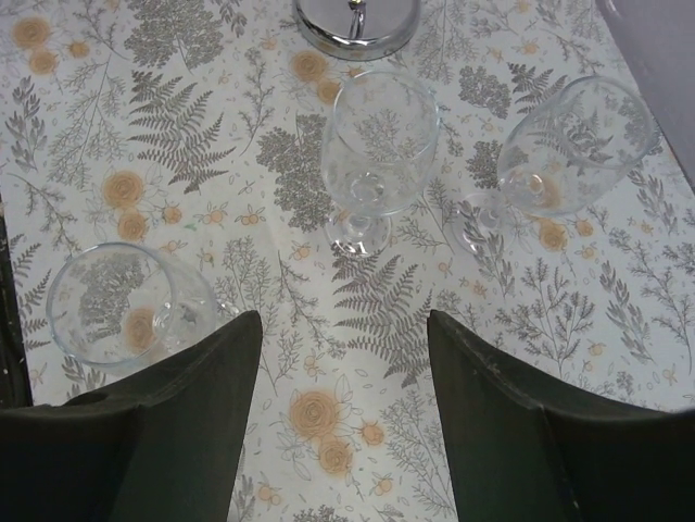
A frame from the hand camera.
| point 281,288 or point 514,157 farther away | point 281,288 |
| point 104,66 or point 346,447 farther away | point 104,66 |
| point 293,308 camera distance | 41.0 cm |
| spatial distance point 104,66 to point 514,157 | 43.3 cm |
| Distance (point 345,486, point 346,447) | 3.3 cm |
